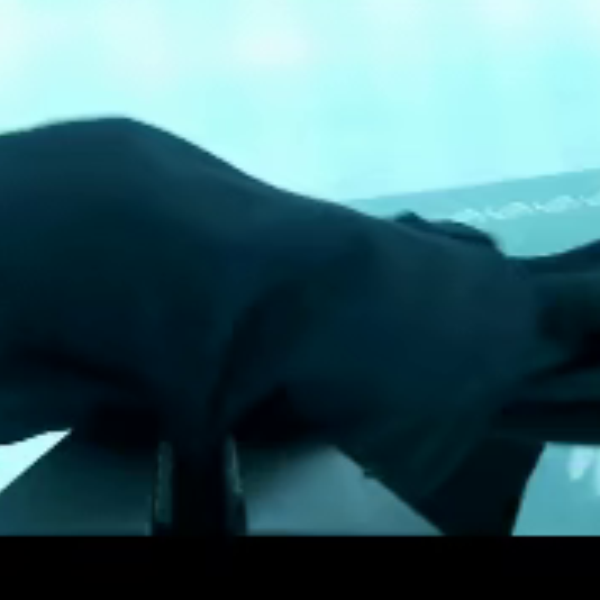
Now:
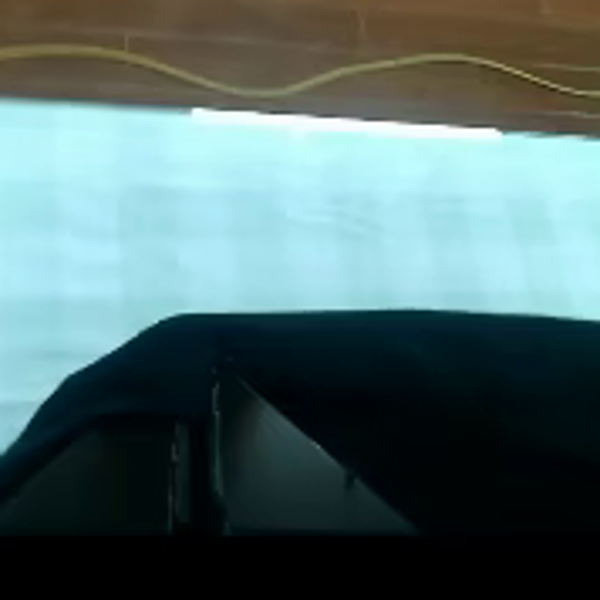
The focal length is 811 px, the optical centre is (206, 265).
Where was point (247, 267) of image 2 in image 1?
out of view
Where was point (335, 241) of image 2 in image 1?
out of view
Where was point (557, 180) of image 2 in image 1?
out of view
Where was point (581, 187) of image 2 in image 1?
out of view
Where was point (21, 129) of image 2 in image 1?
out of view
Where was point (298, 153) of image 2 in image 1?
out of view
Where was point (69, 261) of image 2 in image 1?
out of view
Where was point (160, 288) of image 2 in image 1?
out of view
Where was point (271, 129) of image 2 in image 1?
out of view
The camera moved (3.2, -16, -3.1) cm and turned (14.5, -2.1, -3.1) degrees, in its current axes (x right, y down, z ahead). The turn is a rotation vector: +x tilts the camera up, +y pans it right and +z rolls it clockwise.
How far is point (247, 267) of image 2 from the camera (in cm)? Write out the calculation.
Match in image 1: out of view, so can't triangulate
Depth ~ 52.0 cm
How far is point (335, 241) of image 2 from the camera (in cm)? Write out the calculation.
Match in image 1: out of view, so can't triangulate
Depth ~ 54.3 cm
